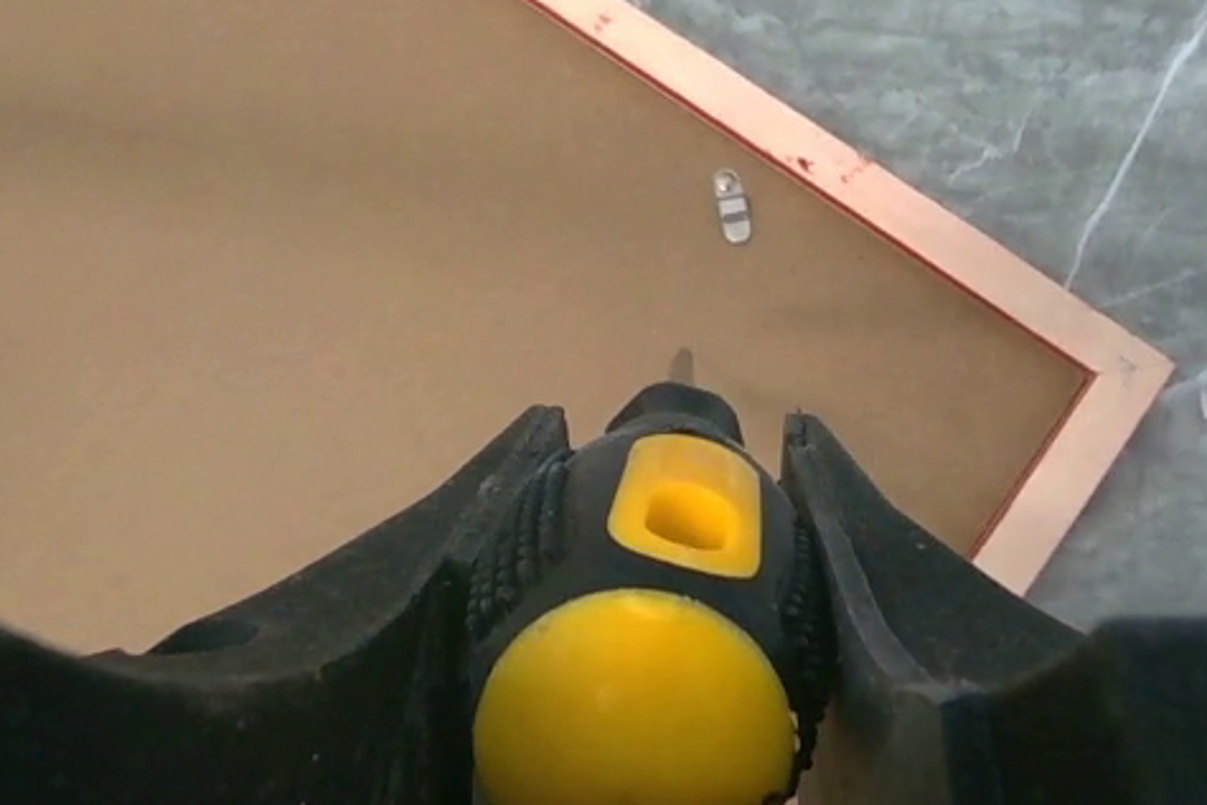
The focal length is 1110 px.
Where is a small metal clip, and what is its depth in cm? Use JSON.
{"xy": [730, 194], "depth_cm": 32.5}
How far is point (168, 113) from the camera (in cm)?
34.4
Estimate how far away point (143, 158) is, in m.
0.341
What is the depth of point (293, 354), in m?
0.323
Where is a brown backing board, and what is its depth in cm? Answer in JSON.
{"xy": [191, 201], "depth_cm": 33.7}
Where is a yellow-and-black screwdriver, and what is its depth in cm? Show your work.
Pixel: (646, 592)
Edge pixels: (486, 799), (804, 526)
Size in pixels = √((804 - 486)² + (799 - 526)²) = 419 px
Actual size ≈ 3.8 cm
Distance = focal length × actual size / size in pixels = 1110 × 3.8 / 419 = 10.1 cm
